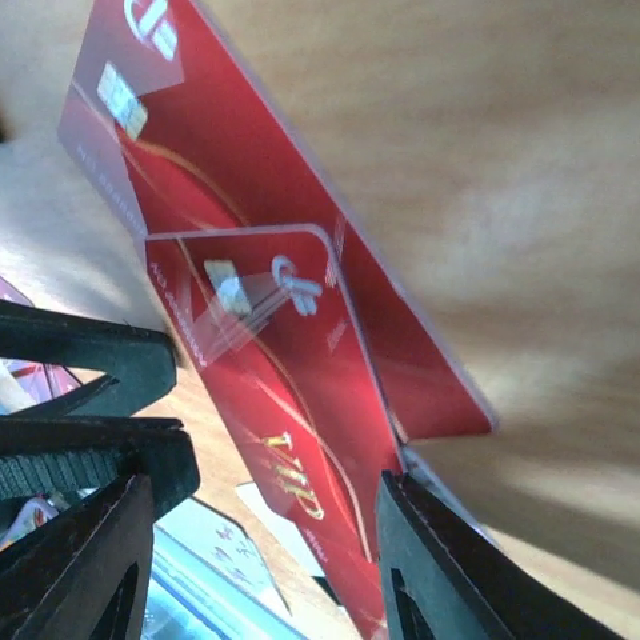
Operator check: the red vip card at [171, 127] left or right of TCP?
Left
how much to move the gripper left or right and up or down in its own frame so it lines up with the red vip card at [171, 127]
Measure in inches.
Left by 0.6in / up by 2.5in
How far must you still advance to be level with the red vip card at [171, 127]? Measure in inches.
0.7in
